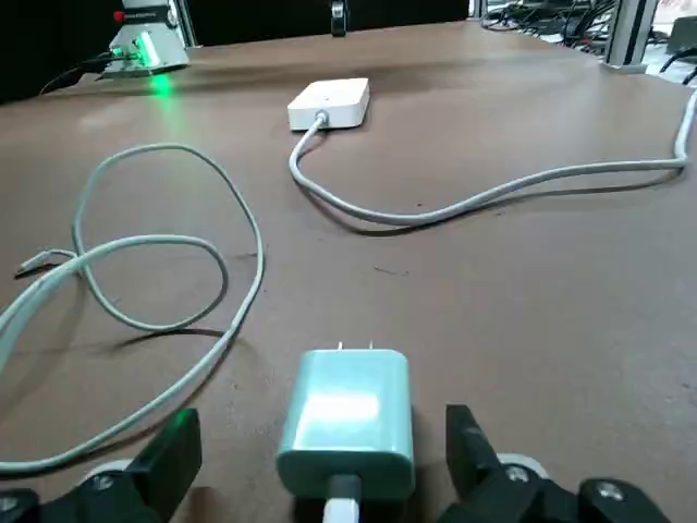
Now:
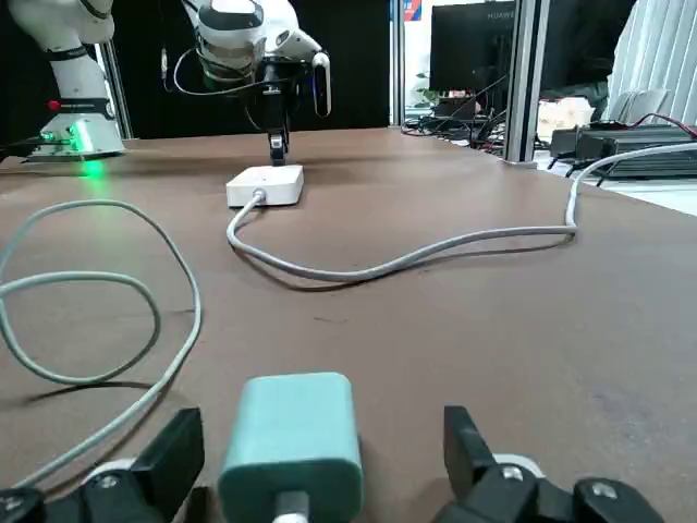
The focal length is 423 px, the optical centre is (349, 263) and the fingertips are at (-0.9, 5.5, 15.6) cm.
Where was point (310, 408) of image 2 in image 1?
[364, 391]
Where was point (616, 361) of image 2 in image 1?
out of view
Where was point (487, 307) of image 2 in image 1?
[566, 263]
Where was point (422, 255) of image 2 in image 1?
[496, 195]
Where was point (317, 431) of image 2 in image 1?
[368, 418]
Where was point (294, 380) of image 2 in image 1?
[350, 357]
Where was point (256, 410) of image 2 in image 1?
[312, 386]
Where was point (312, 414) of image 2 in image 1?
[364, 398]
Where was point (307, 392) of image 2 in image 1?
[361, 373]
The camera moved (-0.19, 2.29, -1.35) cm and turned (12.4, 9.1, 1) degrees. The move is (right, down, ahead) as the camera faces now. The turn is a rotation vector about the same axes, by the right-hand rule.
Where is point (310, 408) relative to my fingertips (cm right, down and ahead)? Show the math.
Match in image 1: (364, 391)
Lens distortion: small
With the camera's turn undone = (364, 391) rotated by (-12.4, -9.1, -1) degrees = (298, 502)
Shift in y = 502 - 408 = 94 px
Pixels from centre = 502 - 263 = 239 px
Depth = (focal length × move down - pixels from centre × move ahead) / shift = (423 × 2.29 - 239 × (-1.35)) / 94 = (968.67 - (-322.65)) / 94 = 1291.32 / 94 = 13.7 cm
Right of the camera = (x - centre x) × depth / focal length = (310 - 349) × 13.7 / 423 = -1.3 cm
Down from the camera = (y - centre y) × depth / focal length = (408 - 263) × 13.7 / 423 = 4.7 cm
From the fingertips = (right, down, depth) - fingertips = (-1.3, 4.7, 13.7) - (-0.9, 5.5, 15.6) = (-0.4, -0.8, -1.9) cm
Is that point where the fingertips would close? yes
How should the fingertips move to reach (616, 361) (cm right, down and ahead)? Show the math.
Match in image 1: out of view, so can't triangulate
Estimated depth ≈ 20.1 cm
Right of the camera = (x - centre x) × depth / focal length = (616 - 349) × 20.1 / 423 = 12.7 cm
Down from the camera = (y - centre y) × depth / focal length = (361 - 263) × 20.1 / 423 = 4.7 cm
From the fingertips = (right, down, depth) - fingertips = (12.7, 4.7, 20.1) - (-0.9, 5.5, 15.6) = (13.6, -0.8, 4.5) cm
Is that point where the fingertips would close? no
